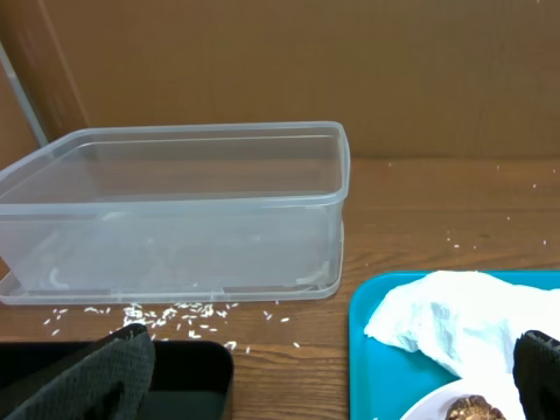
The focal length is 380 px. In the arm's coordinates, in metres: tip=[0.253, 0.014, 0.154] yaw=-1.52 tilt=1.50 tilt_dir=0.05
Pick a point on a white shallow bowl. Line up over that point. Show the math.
White shallow bowl: pixel (496, 389)
Where the gripper would land: below the image
Gap right in the image: about 0.101 m
Gap up in the image: about 0.085 m
Image right, in the arm's axes = (cos(yaw), sin(yaw)) = (cos(-1.52), sin(-1.52)) = (0.051, -0.999)
Image up, in the arm's axes = (-sin(yaw), cos(yaw)) = (0.999, 0.051)
Move = gap right * image right + gap up * image up = 0.101 * (0.051, -0.999) + 0.085 * (0.999, 0.051) = (0.090, -0.097) m
Goal = tip + move = (0.253, 0.014) + (0.090, -0.097) = (0.343, -0.083) m
Length of the move = sqrt(0.090^2 + (-0.097)^2) = 0.132 m
Lined up before moving (within 0.02 m)? 0.132 >= 0.02, so no
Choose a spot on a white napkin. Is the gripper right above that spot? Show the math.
White napkin: pixel (457, 315)
Where the gripper would land: below the image
Gap right in the image: about 0.085 m
Gap up in the image: about 0.126 m
Image right, in the arm's axes = (cos(yaw), sin(yaw)) = (cos(-1.52), sin(-1.52)) = (0.051, -0.999)
Image up, in the arm's axes = (-sin(yaw), cos(yaw)) = (0.999, 0.051)
Move = gap right * image right + gap up * image up = 0.085 * (0.051, -0.999) + 0.126 * (0.999, 0.051) = (0.130, -0.078) m
Goal = tip + move = (0.253, 0.014) + (0.130, -0.078) = (0.383, -0.064) m
Length of the move = sqrt(0.130^2 + (-0.078)^2) = 0.152 m
Lined up (within 0.02 m)? 0.152 >= 0.02, so no
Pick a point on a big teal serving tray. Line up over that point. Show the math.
Big teal serving tray: pixel (396, 375)
Where the gripper would land: below the image
Gap right in the image: about 0.042 m
Gap up in the image: about 0.108 m
Image right, in the arm's axes = (cos(yaw), sin(yaw)) = (cos(-1.52), sin(-1.52)) = (0.051, -0.999)
Image up, in the arm's axes = (-sin(yaw), cos(yaw)) = (0.999, 0.051)
Move = gap right * image right + gap up * image up = 0.042 * (0.051, -0.999) + 0.108 * (0.999, 0.051) = (0.110, -0.036) m
Goal = tip + move = (0.253, 0.014) + (0.110, -0.036) = (0.363, -0.022) m
Length of the move = sqrt(0.110^2 + (-0.036)^2) = 0.116 m
Lined up before moving (within 0.02 m)? 0.116 >= 0.02, so no
